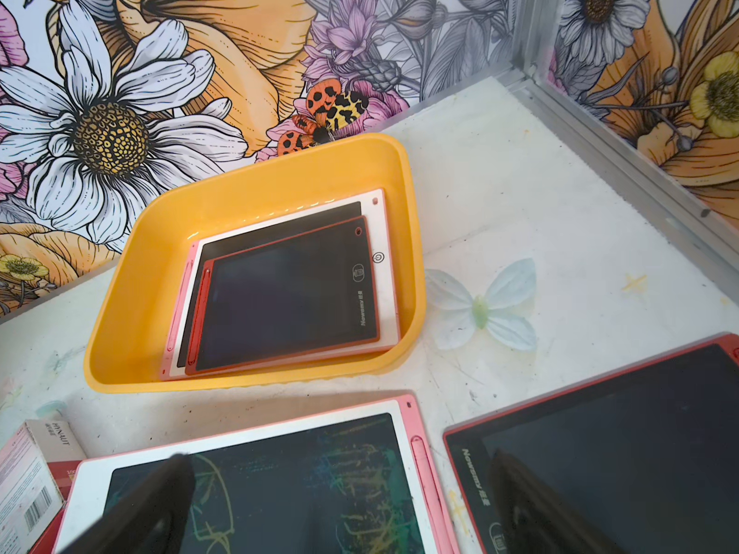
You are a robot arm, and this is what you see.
Q: Find the depth of the red-framed tablet near [287, 297]. (in cm) Format: JSON
A: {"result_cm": 35}
Q: What's the camera's distance to point [643, 137] (cm)? Format: JSON
A: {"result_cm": 39}
Q: Distance of point [600, 193] from the lens (cm)? Format: JSON
A: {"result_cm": 34}
